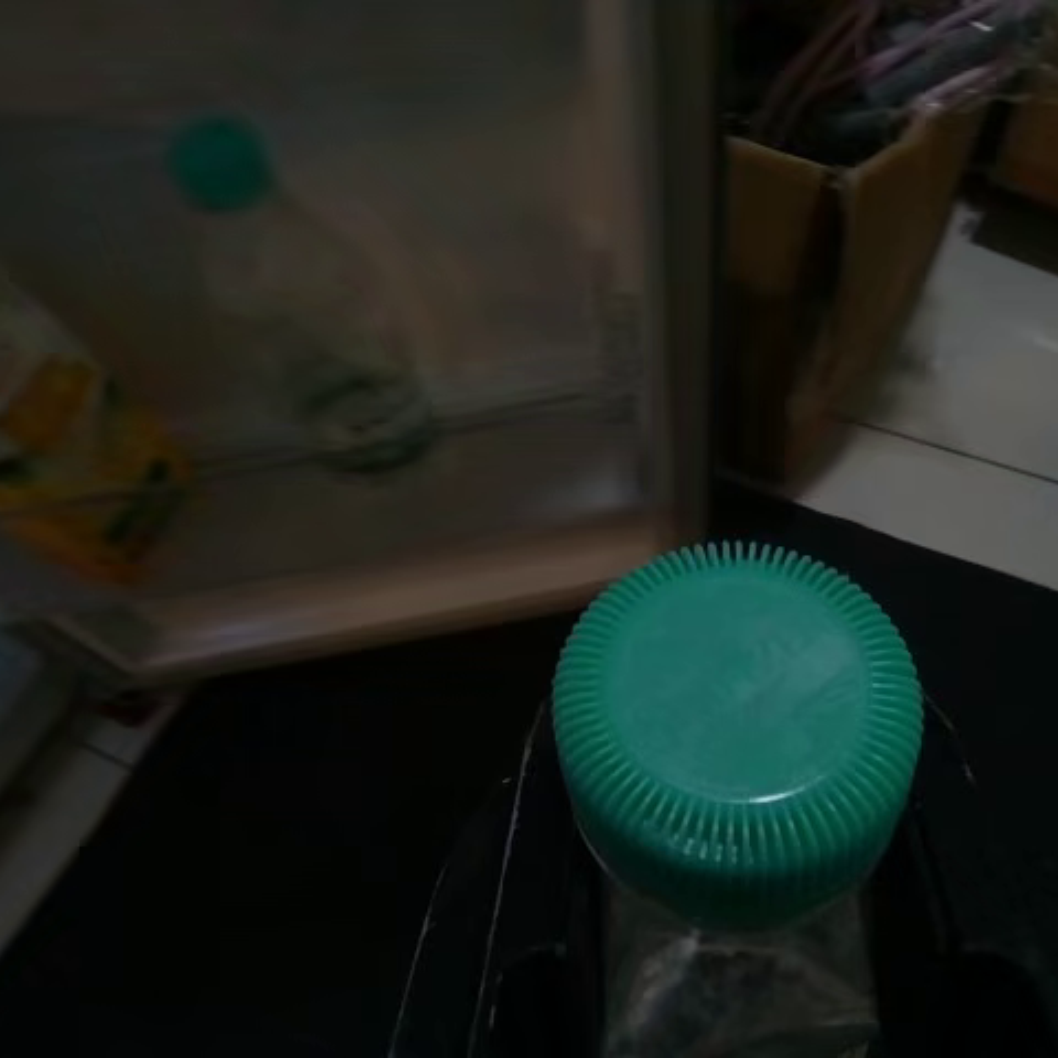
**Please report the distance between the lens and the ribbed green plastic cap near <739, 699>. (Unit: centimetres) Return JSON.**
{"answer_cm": 7.2}

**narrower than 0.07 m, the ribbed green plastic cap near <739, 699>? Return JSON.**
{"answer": true}

